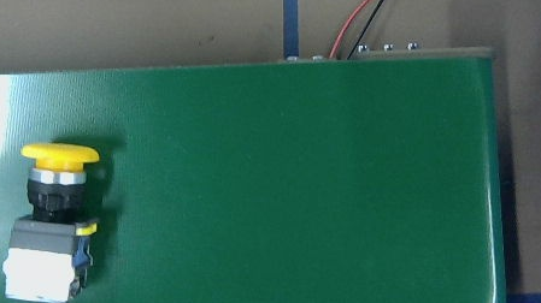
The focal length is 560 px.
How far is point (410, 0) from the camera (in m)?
0.387
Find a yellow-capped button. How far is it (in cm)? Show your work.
Location: (53, 155)
Endpoints: (25, 157), (99, 157)
Apparent size = 99 - 25 = 74 px
Real size ≈ 3.9 cm
Depth = focal length × real size / apparent size = 560 × 3.9 / 74 = 29.5 cm
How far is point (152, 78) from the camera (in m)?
0.315
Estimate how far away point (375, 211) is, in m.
0.313
